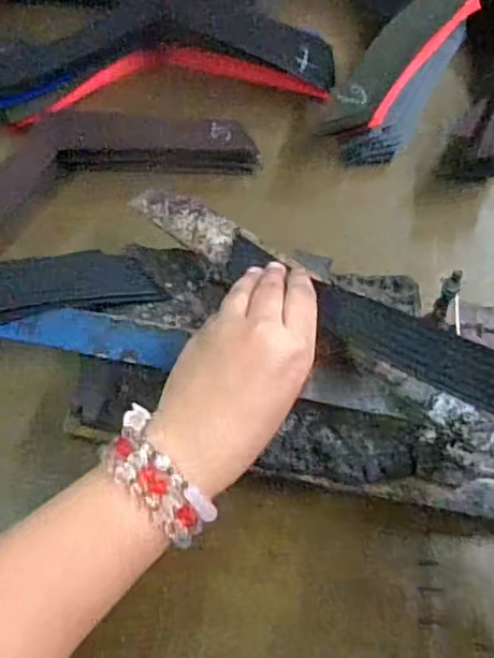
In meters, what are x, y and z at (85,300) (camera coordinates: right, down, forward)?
(-0.117, -0.022, 0.434)

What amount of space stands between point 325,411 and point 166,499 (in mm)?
137

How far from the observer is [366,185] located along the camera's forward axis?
557 millimetres

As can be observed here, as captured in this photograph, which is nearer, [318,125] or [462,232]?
[462,232]

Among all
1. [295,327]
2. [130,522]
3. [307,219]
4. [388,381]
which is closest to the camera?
[130,522]

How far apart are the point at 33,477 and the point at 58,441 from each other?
2.9 centimetres

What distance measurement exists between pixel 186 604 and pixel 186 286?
207 millimetres

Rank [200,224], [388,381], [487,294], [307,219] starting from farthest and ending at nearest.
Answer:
[307,219]
[487,294]
[200,224]
[388,381]

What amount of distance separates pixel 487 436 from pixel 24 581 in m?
0.253

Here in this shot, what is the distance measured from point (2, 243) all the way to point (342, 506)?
334 millimetres

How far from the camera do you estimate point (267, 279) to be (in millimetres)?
370

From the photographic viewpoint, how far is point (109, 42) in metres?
0.586

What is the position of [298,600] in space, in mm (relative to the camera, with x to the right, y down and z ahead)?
(30, 165, 390)

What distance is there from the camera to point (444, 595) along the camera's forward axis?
389 millimetres

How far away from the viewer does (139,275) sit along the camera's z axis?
44.3 cm

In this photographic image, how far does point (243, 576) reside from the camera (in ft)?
1.297

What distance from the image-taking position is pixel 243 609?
38.8cm

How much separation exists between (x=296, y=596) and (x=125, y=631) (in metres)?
0.105

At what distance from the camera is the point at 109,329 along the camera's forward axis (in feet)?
1.293

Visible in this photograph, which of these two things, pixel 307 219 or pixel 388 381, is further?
pixel 307 219

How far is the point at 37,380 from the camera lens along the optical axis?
0.443 meters

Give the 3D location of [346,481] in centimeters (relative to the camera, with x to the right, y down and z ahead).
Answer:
(6.1, 9.3, 38.8)

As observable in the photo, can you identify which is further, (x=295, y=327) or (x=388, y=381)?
(x=388, y=381)
